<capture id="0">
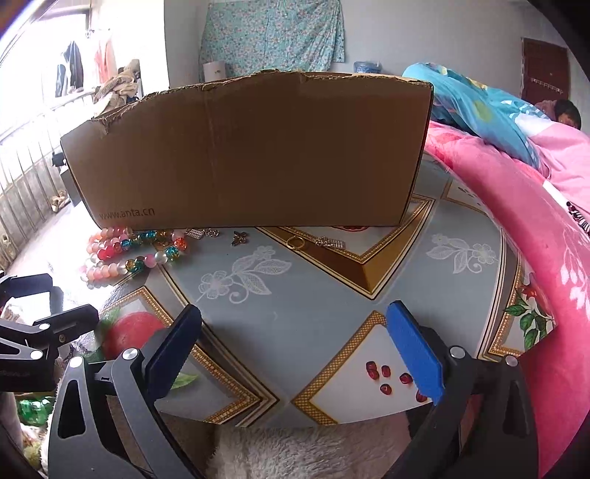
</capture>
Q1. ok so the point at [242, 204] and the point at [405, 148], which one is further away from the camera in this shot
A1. The point at [242, 204].

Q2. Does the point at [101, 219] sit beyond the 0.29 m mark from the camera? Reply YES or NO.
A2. NO.

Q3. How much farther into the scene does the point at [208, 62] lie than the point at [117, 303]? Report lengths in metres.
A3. 1.418 m.

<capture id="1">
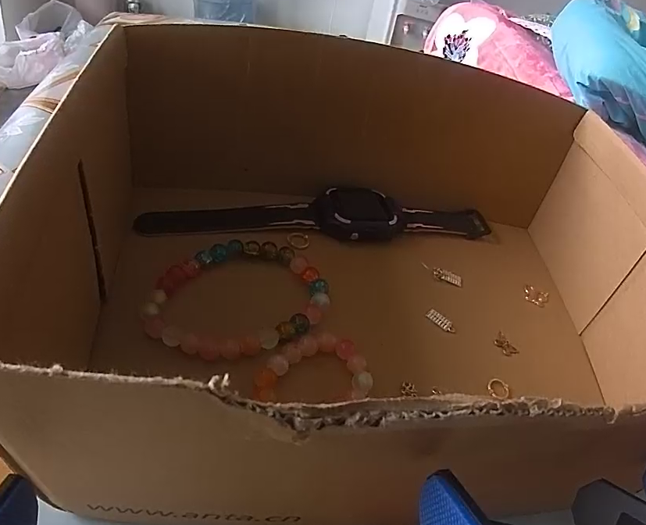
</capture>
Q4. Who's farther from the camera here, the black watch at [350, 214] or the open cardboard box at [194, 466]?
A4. The black watch.

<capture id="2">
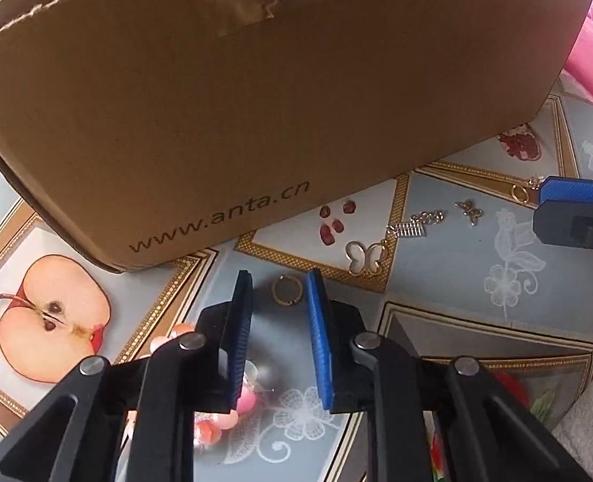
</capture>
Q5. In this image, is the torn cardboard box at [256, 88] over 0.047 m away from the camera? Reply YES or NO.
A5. YES.

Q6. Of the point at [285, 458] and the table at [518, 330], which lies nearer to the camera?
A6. The point at [285, 458].

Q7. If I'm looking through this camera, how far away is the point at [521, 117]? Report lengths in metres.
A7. 0.176 m.

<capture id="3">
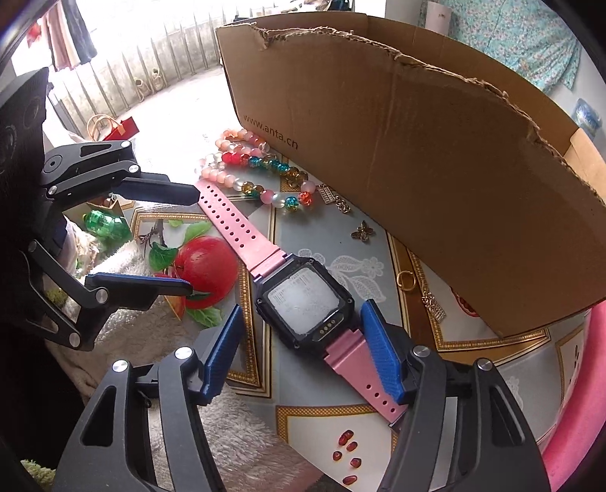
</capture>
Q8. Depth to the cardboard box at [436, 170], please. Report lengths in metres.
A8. 0.086 m.

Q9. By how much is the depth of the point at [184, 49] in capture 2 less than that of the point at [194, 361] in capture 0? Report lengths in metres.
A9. 0.038 m.

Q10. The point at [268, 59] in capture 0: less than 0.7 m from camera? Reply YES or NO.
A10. NO.

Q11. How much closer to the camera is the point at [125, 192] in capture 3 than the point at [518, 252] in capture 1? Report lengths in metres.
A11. 0.226 m.

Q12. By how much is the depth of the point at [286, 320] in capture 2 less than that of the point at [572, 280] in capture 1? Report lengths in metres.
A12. 0.174 m.

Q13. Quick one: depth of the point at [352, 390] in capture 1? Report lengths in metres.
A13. 0.220 m.

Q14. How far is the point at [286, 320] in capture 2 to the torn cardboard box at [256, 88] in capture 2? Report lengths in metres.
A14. 0.088 m.

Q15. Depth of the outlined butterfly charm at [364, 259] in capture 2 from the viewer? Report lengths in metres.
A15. 0.142 m.

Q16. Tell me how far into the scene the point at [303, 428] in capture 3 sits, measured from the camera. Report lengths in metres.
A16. 0.097 m.

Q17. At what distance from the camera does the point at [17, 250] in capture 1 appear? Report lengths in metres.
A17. 0.115 m.

